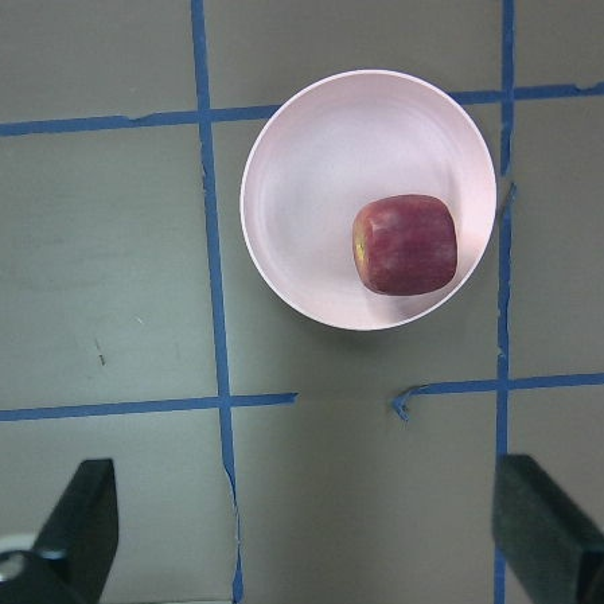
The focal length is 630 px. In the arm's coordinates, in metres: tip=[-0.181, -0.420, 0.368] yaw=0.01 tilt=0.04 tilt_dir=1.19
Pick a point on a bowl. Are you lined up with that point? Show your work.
Bowl: at (365, 135)
Going straight down, the gripper lands at: (275, 294)
Error right in the image ≈ 0.072 m
Error up in the image ≈ 0.125 m
Image right, in the arm's axes = (cos(yaw), sin(yaw)) = (cos(0.01), sin(0.01)) = (1.000, 0.010)
Image up, in the arm's axes = (-sin(yaw), cos(yaw)) = (-0.010, 1.000)
Move = error right × image right + error up × image up = 0.072 × (1.000, 0.010) + 0.125 × (-0.010, 1.000) = (0.071, 0.126) m
New position = tip + move = (-0.181, -0.420) + (0.071, 0.126) = (-0.110, -0.294) m
Length of the move = √(0.071² + 0.126²) = 0.145 m
Lined up (within 0.02 m)? 0.145 ≥ 0.02, so no
